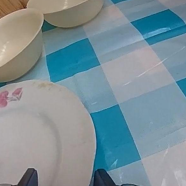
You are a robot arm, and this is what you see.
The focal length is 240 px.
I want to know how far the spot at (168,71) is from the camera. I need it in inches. Roughly 8.4 inches.
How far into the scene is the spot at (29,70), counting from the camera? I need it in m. Maybe 0.274 meters.
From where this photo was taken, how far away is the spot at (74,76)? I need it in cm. That's 24.4 centimeters.
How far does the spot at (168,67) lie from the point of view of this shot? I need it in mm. Estimated at 217 millimeters.
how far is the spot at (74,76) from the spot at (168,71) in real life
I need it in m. 0.095 meters
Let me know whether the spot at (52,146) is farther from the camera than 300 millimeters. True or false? false
